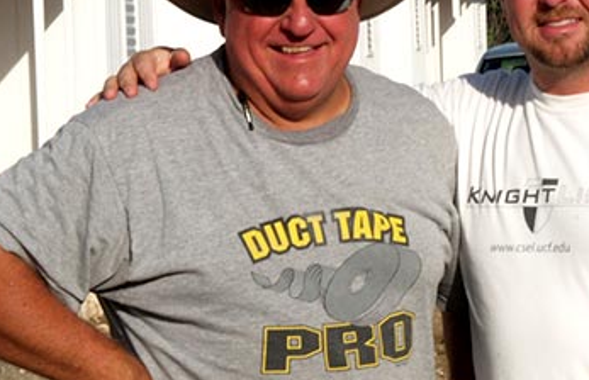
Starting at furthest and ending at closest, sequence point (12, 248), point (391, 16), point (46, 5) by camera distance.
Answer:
point (391, 16)
point (46, 5)
point (12, 248)

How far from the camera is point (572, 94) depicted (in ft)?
10.5

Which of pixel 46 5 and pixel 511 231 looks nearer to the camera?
pixel 511 231

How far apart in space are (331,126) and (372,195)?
0.14 metres

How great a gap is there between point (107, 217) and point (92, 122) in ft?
0.52

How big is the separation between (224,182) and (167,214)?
108 millimetres

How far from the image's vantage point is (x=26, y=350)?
3.00 meters

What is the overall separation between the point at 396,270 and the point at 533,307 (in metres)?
0.24

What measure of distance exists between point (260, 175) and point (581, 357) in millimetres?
600

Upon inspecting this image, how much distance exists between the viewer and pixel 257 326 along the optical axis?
300cm

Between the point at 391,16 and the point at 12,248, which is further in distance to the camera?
the point at 391,16

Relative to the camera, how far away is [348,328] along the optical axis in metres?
3.04

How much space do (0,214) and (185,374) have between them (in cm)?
38

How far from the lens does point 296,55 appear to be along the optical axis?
10.3ft

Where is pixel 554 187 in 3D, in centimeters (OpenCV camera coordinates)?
(43, 0, 314)

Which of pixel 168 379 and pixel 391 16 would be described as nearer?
pixel 168 379

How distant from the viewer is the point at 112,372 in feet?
9.72

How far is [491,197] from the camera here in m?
3.22

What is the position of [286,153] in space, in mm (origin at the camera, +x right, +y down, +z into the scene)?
(-13, -59, 3094)

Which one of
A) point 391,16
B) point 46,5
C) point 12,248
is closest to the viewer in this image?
point 12,248

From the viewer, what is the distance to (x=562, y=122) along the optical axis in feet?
10.5

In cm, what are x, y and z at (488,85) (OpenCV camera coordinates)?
(35, -19, 342)

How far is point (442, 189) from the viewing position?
325 cm
